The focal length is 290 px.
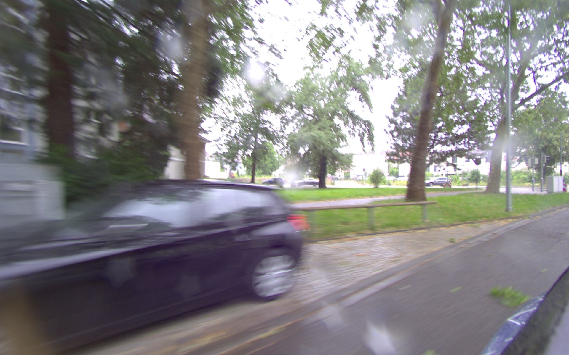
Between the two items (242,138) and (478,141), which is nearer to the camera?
(478,141)

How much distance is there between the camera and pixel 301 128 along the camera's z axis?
101 ft

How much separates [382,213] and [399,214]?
57 centimetres

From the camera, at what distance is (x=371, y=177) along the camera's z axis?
33.1 m

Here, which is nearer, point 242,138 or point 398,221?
point 398,221

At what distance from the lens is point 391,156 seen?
29.8 metres

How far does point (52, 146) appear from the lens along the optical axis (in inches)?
421

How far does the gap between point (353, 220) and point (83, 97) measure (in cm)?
1412

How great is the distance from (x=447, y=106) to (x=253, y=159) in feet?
73.4

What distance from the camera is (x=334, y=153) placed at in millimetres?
33332

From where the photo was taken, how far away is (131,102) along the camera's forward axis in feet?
40.8

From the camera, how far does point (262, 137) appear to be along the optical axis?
35493mm

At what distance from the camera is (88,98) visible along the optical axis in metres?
14.8

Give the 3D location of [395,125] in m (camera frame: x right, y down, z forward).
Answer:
(9.91, -4.06, 25.49)

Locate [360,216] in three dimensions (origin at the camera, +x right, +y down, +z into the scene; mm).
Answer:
(2503, 1273, 9239)

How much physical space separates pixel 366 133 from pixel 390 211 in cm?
3156

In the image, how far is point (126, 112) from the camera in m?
11.5

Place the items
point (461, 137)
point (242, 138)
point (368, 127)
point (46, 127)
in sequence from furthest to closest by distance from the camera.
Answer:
point (368, 127), point (242, 138), point (461, 137), point (46, 127)

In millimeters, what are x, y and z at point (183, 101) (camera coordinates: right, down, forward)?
(-2031, -1470, 6124)

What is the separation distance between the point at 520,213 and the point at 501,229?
349cm

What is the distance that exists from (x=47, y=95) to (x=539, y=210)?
19041 mm

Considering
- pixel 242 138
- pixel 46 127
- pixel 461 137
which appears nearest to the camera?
pixel 46 127
